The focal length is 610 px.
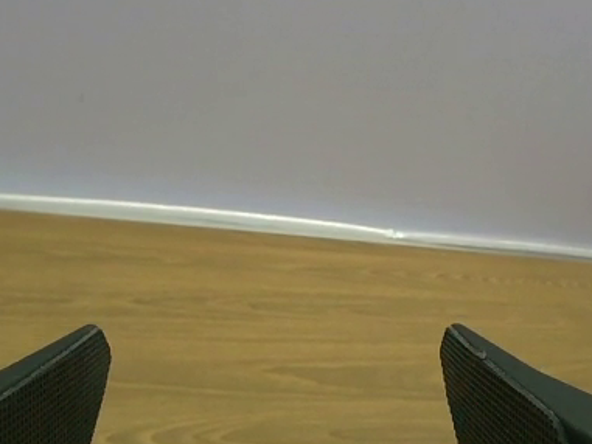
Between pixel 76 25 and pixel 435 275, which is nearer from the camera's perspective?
pixel 76 25

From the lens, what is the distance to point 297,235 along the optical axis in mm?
780

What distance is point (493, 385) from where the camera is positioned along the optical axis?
0.11 meters

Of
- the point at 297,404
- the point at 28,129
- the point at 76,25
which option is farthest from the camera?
the point at 28,129

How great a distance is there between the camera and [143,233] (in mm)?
710

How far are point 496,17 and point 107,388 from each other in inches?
22.54

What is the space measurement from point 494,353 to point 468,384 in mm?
11

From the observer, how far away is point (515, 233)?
885mm

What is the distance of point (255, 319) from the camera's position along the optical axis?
2.062 ft

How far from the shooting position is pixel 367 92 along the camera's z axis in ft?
2.39

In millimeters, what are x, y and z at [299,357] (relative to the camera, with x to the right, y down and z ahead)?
(3, 135, 594)

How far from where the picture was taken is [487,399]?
0.12 metres

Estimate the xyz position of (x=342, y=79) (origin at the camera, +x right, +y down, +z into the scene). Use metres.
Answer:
(0.054, -0.163, 0.716)

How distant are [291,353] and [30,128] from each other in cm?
38.7

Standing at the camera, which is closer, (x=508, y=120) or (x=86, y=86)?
(x=86, y=86)

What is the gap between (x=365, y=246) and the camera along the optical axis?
792 mm

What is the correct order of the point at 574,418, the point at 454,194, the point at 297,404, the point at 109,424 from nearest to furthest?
1. the point at 574,418
2. the point at 109,424
3. the point at 297,404
4. the point at 454,194

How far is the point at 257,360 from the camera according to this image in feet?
1.90

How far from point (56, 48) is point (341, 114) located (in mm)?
322

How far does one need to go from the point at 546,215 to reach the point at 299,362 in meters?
0.48

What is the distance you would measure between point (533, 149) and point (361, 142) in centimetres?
23.9

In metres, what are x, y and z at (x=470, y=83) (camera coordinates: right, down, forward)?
(0.210, -0.166, 0.743)

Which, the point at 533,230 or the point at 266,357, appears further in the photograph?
the point at 533,230
